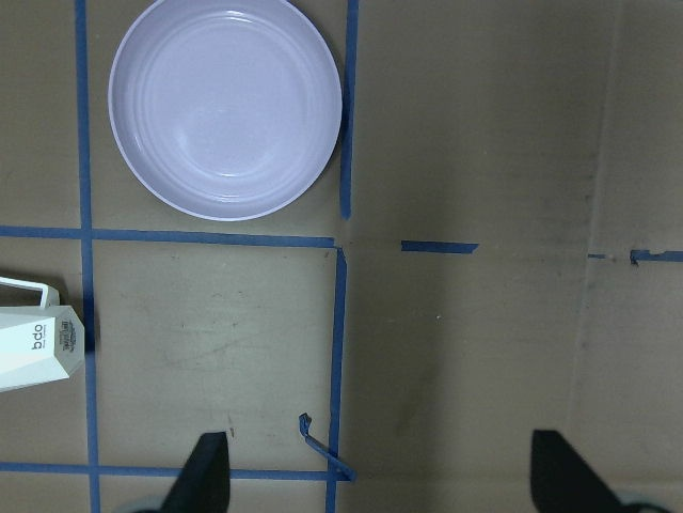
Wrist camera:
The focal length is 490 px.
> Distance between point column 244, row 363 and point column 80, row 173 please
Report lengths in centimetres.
23.4 cm
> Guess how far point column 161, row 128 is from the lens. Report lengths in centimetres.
44.3 cm
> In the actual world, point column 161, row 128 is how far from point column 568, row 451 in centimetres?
41.9 cm
